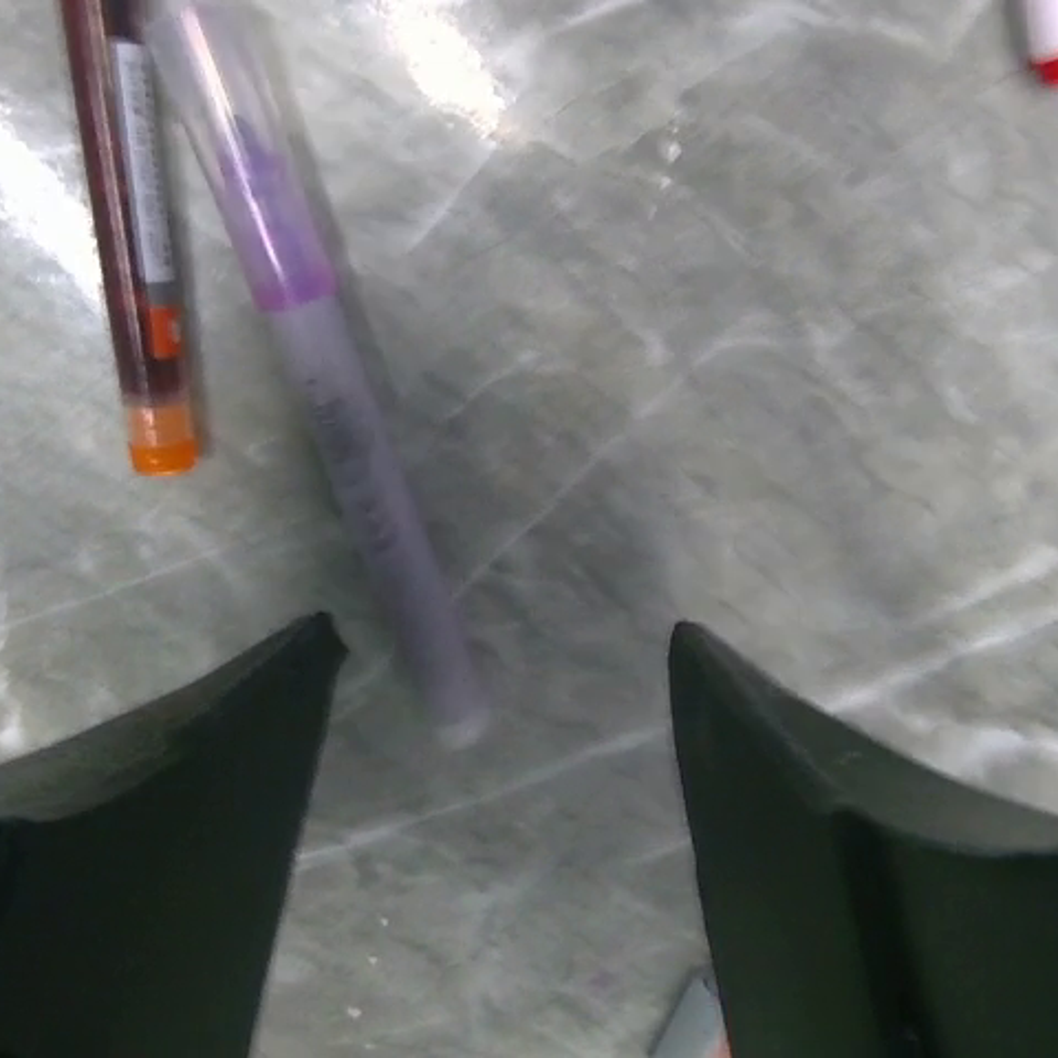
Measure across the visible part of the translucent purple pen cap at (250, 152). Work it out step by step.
Physical span ≈ 1.2 cm
Opposite edges: (204, 170), (284, 139)
Apparent span = √((284 − 204)² + (170 − 139)²) = 86 px
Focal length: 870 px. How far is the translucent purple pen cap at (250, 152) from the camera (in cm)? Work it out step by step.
Depth = focal length × physical span ÷ apparent span = 870 × 1.2 ÷ 86 = 12.1 cm
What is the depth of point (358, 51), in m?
0.121
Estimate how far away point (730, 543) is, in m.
0.159
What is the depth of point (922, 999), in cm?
6.1
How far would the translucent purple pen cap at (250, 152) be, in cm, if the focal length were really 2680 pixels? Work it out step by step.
Depth = focal length × physical span ÷ apparent span = 2680 × 1.2 ÷ 86 = 37.4 cm
